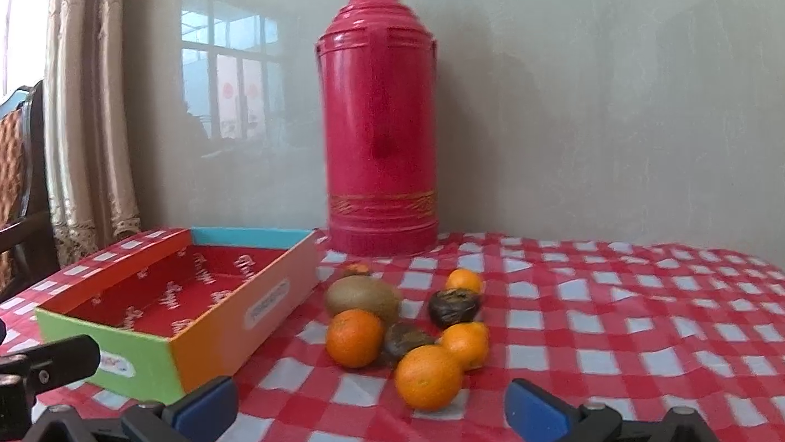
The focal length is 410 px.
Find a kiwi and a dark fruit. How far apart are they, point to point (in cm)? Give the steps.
Kiwi: pixel (370, 293), depth ≈ 31.2 cm
Dark fruit: pixel (455, 306), depth ≈ 33.2 cm
Gap across the image ≈ 7.0 cm
Depth gap = 33.2 − 31.2 = 2.0 cm
Straight-line distance = √(gap across the image² + depth gap²) = √(7.0² + 2.0²) = 7.3 cm
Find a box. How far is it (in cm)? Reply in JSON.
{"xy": [179, 313], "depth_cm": 37.3}
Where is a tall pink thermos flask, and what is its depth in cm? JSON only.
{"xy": [376, 54], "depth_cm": 38.9}
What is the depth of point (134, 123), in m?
0.723
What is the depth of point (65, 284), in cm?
46.2
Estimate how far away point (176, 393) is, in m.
0.225
